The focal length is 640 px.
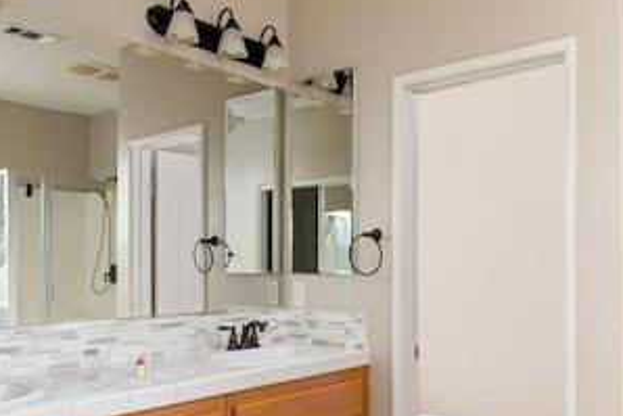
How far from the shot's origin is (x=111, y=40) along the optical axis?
8.41 feet

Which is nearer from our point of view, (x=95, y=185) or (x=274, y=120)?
(x=95, y=185)

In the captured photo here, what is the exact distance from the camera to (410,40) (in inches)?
103

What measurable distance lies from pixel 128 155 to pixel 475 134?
1.85m

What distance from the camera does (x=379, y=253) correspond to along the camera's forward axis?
268 centimetres

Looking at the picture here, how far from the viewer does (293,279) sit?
3.00m

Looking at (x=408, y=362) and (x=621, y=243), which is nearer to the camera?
(x=621, y=243)

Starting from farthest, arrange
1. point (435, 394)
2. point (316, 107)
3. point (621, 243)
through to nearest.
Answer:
point (435, 394) > point (316, 107) > point (621, 243)

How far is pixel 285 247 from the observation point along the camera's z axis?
3.04 meters

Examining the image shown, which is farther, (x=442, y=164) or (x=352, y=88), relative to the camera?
(x=442, y=164)

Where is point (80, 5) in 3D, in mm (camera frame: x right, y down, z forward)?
(-782, -704, 2494)

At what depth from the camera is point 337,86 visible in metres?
2.88

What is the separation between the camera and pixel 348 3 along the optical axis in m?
2.89

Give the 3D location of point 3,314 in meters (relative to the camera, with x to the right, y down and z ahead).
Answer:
(-0.96, 0.35, 2.25)

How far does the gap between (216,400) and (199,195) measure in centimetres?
96

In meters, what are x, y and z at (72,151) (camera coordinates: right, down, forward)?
(-0.83, -0.19, 2.51)

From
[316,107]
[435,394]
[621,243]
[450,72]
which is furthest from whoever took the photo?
[435,394]

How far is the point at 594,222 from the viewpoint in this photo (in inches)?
79.4

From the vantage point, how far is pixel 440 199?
12.1 ft

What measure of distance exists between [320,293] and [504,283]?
43.3 inches

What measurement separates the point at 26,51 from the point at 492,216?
88.3 inches

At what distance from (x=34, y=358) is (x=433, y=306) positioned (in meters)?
2.13

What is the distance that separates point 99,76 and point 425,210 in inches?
75.3
